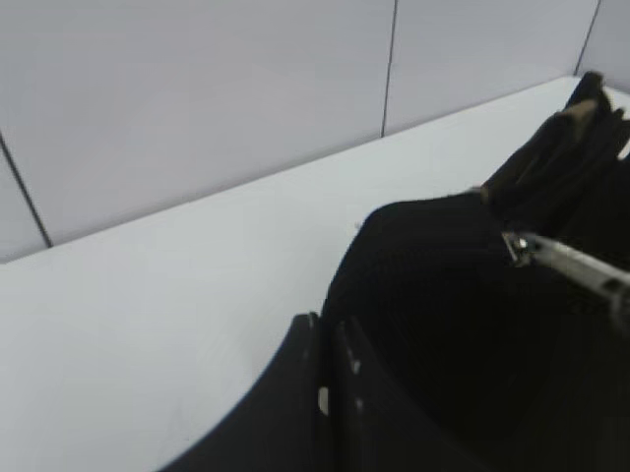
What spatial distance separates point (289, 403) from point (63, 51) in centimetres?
34.7

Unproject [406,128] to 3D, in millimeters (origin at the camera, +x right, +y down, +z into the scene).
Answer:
(108, -116, 593)

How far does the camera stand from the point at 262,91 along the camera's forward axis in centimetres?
44.6

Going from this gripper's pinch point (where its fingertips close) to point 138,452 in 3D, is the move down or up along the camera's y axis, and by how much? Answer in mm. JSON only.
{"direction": "down", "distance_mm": 97}

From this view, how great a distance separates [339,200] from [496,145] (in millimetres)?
210

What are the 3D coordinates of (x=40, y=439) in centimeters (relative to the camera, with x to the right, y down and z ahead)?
(-16.0, 12.6, 28.2)

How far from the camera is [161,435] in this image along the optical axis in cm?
28.1

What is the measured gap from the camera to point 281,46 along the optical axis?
433 mm

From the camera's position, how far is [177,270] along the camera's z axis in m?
0.384

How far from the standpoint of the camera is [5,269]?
392 millimetres

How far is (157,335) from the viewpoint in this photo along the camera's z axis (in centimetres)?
33.5

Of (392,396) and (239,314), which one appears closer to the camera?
(392,396)

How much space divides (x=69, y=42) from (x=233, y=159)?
171 mm

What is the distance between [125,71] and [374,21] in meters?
0.242

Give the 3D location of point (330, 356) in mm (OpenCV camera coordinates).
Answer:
(3, 29, 106)

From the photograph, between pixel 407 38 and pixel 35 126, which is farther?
pixel 407 38

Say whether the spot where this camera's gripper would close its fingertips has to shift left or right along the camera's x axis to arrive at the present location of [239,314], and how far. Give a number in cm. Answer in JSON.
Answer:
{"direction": "left", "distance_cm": 5.9}

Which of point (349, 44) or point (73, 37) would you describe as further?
point (349, 44)

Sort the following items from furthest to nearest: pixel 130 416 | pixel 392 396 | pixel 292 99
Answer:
pixel 292 99 → pixel 130 416 → pixel 392 396

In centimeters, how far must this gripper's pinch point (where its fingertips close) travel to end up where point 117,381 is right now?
23.9

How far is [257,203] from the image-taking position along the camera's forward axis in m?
0.453

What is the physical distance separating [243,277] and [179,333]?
0.216 feet

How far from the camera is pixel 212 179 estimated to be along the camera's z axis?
469 millimetres

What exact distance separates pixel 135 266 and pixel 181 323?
0.250 ft

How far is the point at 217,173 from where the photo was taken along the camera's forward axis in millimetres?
469

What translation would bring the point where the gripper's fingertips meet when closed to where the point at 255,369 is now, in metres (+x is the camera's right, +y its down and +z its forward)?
(-0.043, 0.063, 0.196)

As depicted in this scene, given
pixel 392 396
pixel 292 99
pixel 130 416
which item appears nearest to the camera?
pixel 392 396
